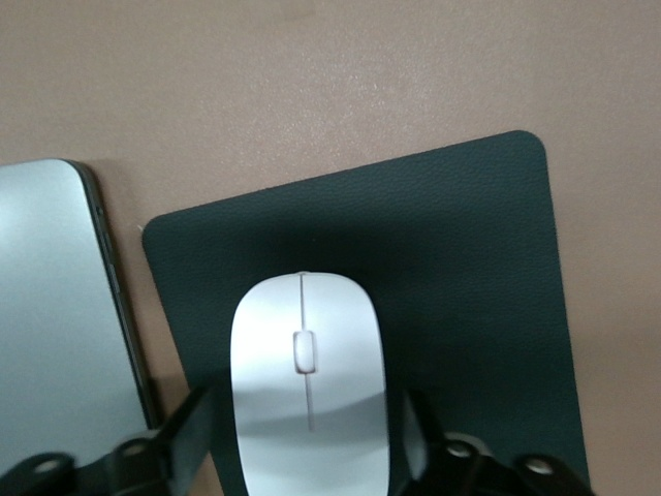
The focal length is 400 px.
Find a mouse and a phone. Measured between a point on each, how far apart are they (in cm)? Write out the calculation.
Mouse: at (306, 350), depth ≈ 14.8 cm
Phone: at (74, 392), depth ≈ 16.2 cm
Difference across the image ≈ 9.8 cm
Depth difference = 16.2 − 14.8 = 1.4 cm
Total distance = √(difference across the image² + depth difference²) = √(9.8² + 1.4²) = 9.9 cm
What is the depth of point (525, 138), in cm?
15.4
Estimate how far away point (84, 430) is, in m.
0.165
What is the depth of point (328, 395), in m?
0.148
